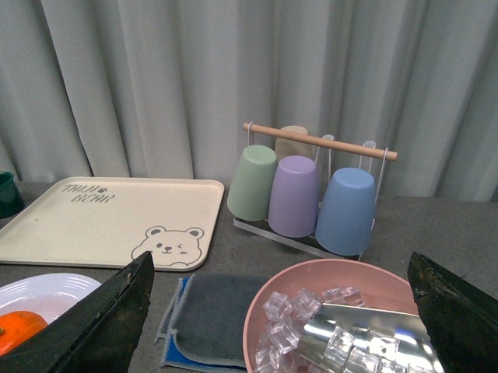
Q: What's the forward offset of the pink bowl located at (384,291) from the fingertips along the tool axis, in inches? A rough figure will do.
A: 7
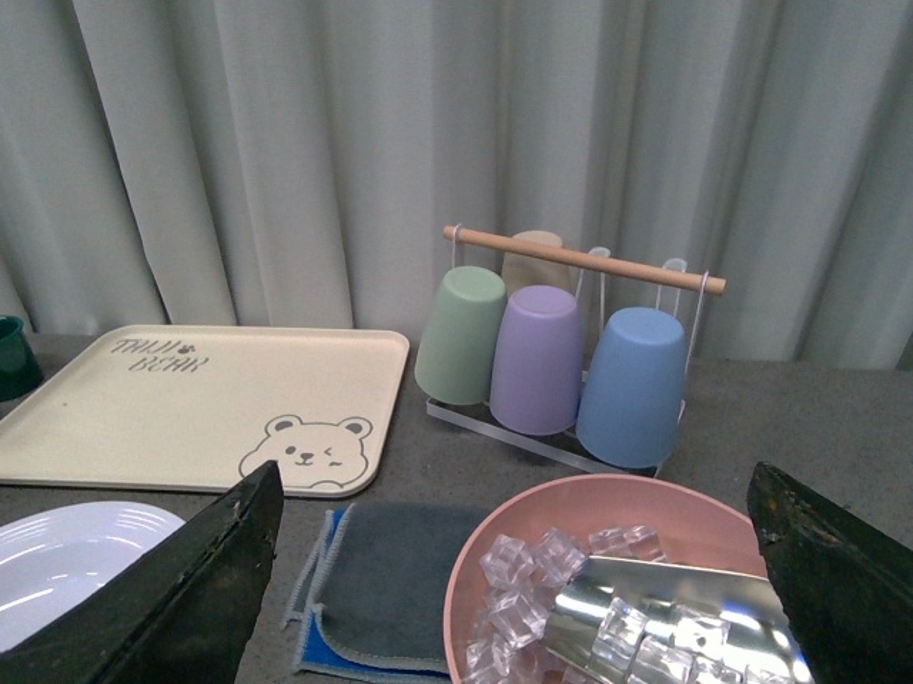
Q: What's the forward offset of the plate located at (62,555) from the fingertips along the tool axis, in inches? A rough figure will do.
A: 8
